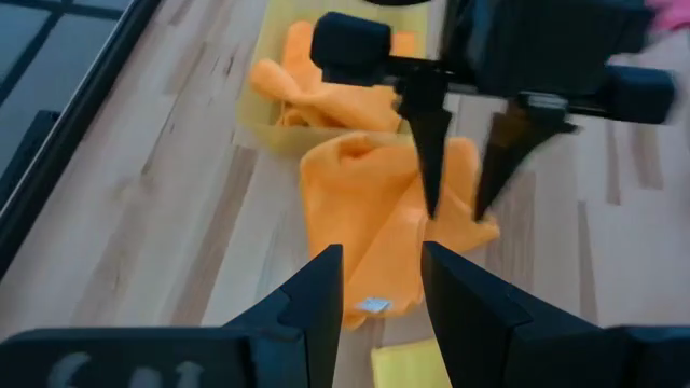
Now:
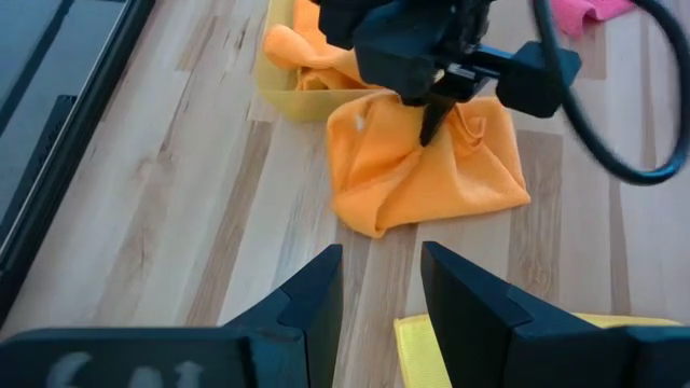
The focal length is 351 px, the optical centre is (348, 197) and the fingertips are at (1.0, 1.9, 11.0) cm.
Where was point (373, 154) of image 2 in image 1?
[348, 191]
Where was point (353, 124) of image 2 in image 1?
[327, 163]
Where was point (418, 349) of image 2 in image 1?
[395, 379]
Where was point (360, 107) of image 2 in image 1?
[336, 146]
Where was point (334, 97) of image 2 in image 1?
[313, 134]
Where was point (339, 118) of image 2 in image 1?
[313, 157]
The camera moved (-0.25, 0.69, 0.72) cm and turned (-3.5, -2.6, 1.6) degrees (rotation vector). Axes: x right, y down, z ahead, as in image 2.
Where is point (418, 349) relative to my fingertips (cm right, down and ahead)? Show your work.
Same point in image 1: (395, 379)
Lens distortion: small
Corrected for the turn = (395, 379) rotated by (3.5, 2.6, -1.6) degrees = (414, 352)
Parallax in x = 414 - 418 = -4 px, too small to triangulate
Depth by eye ≈ 30.4 cm
Right of the camera ≈ 6.2 cm
Down from the camera ≈ 13.3 cm
Offset = (right, down, depth) - fingertips = (6.2, 13.3, 30.4) - (1.0, 1.9, 11.0) = (5.2, 11.4, 19.4) cm
Would the fingertips close on that exact spot? no
